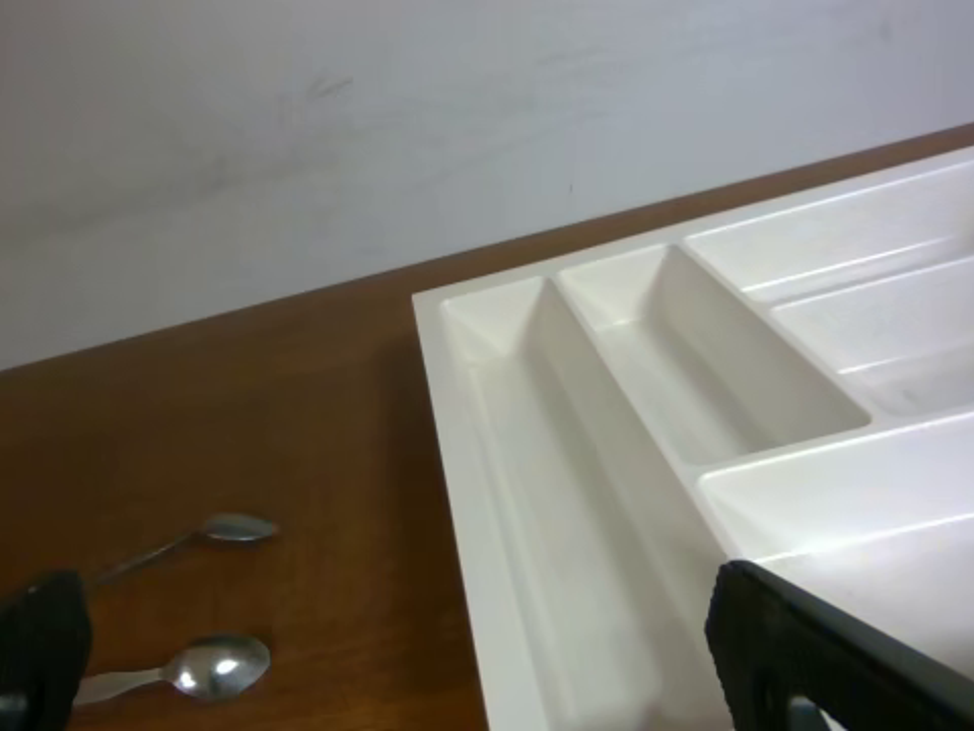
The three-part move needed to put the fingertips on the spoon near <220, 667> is 3.1 in to the left, 6.6 in down and 4.9 in forward.
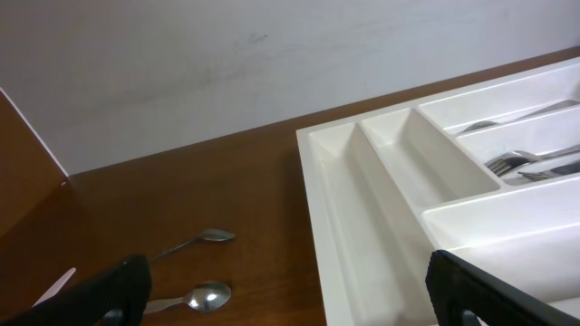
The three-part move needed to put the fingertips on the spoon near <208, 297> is 3.1 in to the left, 6.7 in down and 5.0 in forward.
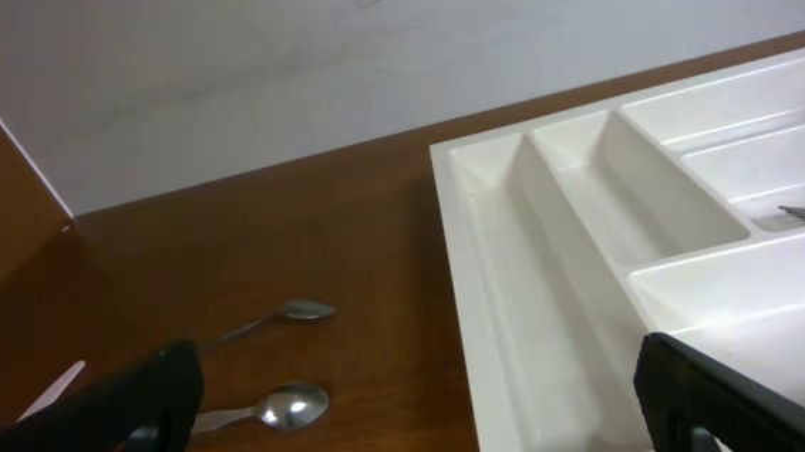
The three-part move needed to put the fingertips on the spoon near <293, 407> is 3.1 in to the left, 6.6 in down and 4.9 in forward.
